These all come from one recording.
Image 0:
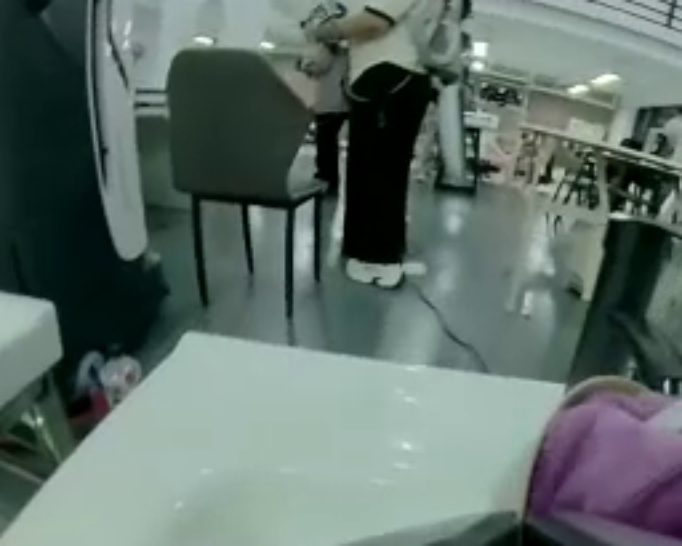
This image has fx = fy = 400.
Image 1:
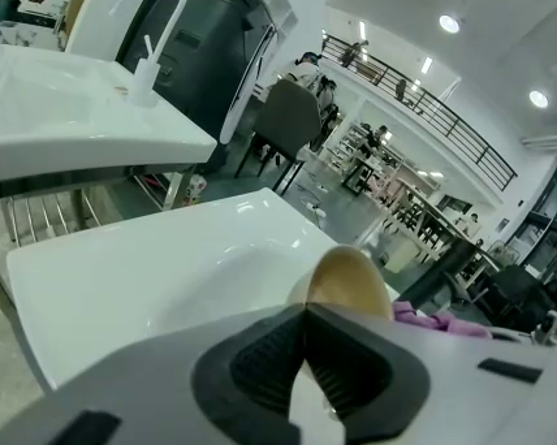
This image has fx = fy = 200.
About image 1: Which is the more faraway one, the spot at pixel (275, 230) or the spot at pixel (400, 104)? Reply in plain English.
Between the spot at pixel (275, 230) and the spot at pixel (400, 104), the more distant from the lens is the spot at pixel (400, 104).
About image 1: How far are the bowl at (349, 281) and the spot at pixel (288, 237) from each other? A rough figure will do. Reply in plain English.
The Euclidean distance from the bowl at (349, 281) to the spot at pixel (288, 237) measures 16 centimetres.
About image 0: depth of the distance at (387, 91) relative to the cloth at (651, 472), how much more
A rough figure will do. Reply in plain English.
With the cloth at (651, 472) set to zero depth, the distance at (387, 91) sits at 131 centimetres.
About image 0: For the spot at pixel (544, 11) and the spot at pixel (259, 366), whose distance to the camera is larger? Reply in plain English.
For the spot at pixel (544, 11) versus the spot at pixel (259, 366), the deeper object is the spot at pixel (544, 11).
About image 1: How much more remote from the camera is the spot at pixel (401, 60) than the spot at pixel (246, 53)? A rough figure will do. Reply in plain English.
The front-to-back separation from the spot at pixel (246, 53) back to the spot at pixel (401, 60) is 287 centimetres.
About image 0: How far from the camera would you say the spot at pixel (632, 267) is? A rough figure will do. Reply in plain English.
The camera sees the spot at pixel (632, 267) at a depth of 19 centimetres.
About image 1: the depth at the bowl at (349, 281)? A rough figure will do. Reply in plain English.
The depth of the bowl at (349, 281) is 17 centimetres.
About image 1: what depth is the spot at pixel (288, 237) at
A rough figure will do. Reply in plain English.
The picture puts the spot at pixel (288, 237) at a depth of 32 centimetres.
